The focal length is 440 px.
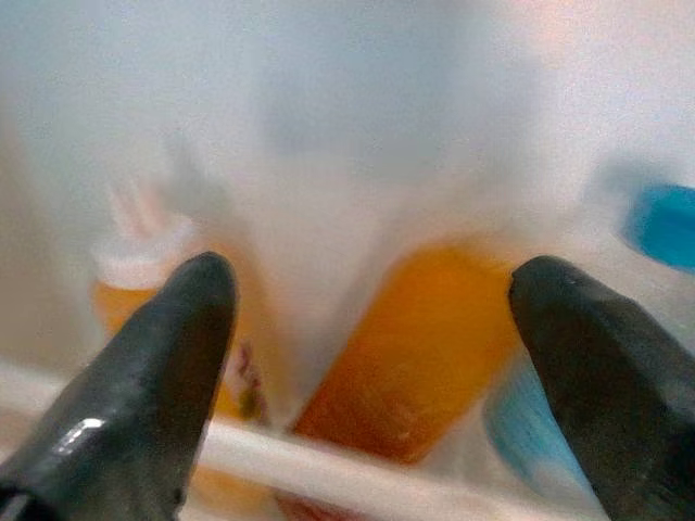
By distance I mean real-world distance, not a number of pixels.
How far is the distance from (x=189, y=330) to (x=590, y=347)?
0.217 feet

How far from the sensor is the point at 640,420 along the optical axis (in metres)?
0.062

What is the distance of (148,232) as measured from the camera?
0.178m

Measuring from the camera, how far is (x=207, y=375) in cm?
7.8

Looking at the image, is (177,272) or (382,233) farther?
(382,233)

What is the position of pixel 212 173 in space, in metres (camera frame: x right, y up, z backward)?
(-0.061, 0.038, -0.199)

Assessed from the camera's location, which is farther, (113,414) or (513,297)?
(513,297)

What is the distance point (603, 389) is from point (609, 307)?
0.044 ft

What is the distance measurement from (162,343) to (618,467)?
7.2 cm

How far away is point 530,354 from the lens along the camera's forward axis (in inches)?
3.64

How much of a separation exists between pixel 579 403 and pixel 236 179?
0.166 metres

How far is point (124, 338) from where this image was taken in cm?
6.5

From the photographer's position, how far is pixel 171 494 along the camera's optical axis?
6.6 cm

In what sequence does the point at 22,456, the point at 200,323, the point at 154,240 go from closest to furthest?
1. the point at 22,456
2. the point at 200,323
3. the point at 154,240

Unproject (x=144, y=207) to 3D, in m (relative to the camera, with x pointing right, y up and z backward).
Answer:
(-0.082, 0.020, -0.178)

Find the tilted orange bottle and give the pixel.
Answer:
[419,337]

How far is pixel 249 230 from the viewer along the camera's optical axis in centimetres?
21.2

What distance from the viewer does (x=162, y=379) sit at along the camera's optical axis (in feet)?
0.204
